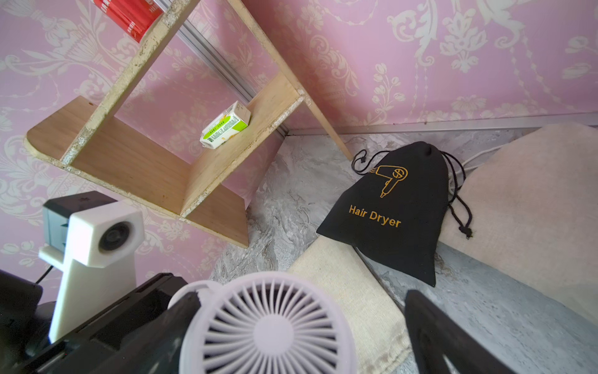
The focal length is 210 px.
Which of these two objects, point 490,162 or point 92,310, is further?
point 490,162

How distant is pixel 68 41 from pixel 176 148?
11.47 inches

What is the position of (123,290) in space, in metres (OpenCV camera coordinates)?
(-0.142, 0.081, 0.169)

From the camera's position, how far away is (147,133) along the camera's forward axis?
1.885 ft

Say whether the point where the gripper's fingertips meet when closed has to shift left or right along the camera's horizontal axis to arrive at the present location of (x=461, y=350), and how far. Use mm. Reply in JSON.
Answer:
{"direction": "right", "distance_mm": 49}

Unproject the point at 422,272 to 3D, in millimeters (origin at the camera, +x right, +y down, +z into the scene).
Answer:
(171, 115, 291)

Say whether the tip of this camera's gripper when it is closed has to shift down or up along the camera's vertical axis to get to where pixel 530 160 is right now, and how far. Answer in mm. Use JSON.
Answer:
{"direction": "up", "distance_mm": 78}

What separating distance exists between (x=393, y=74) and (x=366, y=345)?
0.46 meters

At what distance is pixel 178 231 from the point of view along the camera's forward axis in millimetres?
663

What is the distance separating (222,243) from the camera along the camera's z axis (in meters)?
0.77

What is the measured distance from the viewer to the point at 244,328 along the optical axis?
7.9 cm

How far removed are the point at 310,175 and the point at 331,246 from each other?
0.720 ft

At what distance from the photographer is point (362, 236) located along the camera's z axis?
1.167ft

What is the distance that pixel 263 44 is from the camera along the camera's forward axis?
0.34 meters

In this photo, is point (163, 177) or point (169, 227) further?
point (169, 227)

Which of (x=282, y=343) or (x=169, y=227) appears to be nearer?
(x=282, y=343)

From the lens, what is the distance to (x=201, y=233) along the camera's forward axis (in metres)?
0.71

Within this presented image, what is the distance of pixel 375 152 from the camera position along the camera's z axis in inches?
19.83

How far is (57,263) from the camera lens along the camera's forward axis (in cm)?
13.4

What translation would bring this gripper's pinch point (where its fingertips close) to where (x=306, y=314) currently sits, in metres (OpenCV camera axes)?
(0.002, -0.002, -0.012)

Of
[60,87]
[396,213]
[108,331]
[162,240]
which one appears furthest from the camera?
[162,240]

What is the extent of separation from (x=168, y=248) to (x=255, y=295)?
701 mm

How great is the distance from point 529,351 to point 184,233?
768mm

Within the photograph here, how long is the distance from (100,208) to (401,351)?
15.08 inches

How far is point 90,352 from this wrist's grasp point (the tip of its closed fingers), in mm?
134

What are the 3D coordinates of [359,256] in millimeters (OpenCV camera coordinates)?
(118, 133, 408)

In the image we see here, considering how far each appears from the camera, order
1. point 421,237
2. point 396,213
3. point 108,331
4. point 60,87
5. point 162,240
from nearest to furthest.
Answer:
point 108,331, point 421,237, point 396,213, point 60,87, point 162,240
